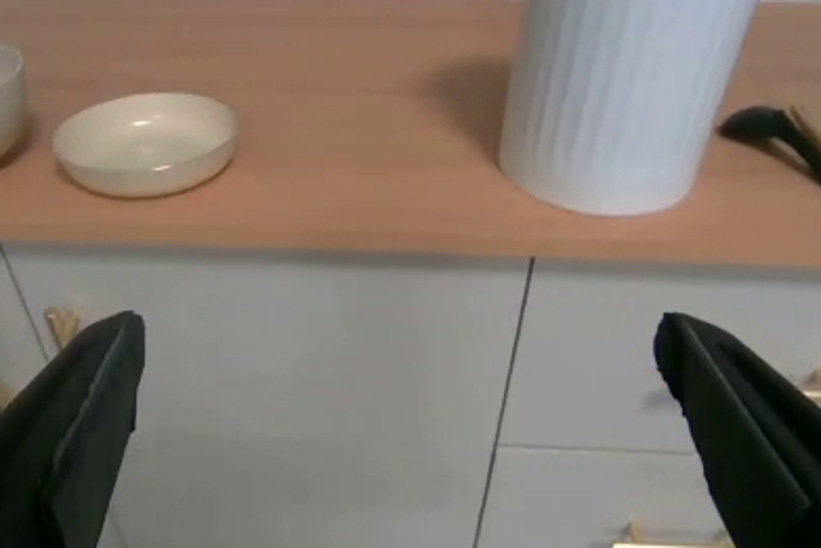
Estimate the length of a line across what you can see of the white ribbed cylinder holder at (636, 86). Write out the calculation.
True size ≈ 12.5 cm
Endpoints: (513, 66), (721, 100)
Size in pixels = √((721 - 513)² + (100 - 66)²) = 211 px
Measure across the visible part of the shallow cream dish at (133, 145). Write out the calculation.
True size ≈ 12.3 cm
Endpoints: (53, 145), (236, 145)
Size in pixels = 236 - 53 = 183 px
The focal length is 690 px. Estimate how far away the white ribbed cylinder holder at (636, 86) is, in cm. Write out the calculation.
Depth = focal length · true size / size in pixels = 690 · 12.5 / 211 = 40.9 cm
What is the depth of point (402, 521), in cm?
66.3
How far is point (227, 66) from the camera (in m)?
0.653
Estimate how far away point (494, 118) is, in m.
0.563
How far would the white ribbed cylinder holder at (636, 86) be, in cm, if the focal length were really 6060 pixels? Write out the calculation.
Depth = focal length · true size / size in pixels = 6060 · 12.5 / 211 = 359.0 cm
